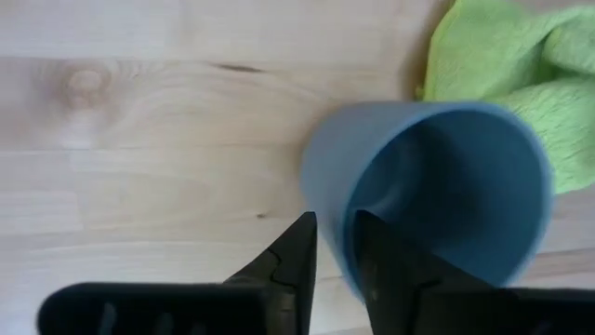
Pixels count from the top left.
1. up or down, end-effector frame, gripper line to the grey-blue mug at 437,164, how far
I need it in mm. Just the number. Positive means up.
4
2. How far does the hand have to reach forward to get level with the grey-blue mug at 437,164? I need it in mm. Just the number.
56
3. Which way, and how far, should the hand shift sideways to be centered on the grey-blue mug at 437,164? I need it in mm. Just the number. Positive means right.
63
